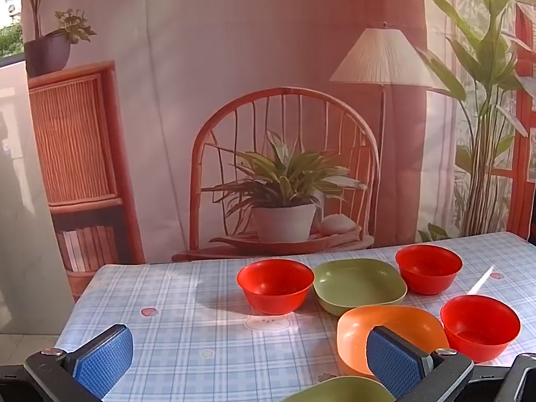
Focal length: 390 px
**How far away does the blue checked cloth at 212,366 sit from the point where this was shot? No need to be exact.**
It's about 492mm away.

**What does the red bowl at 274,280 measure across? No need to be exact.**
108mm or so.

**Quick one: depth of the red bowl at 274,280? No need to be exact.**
It's 641mm away.

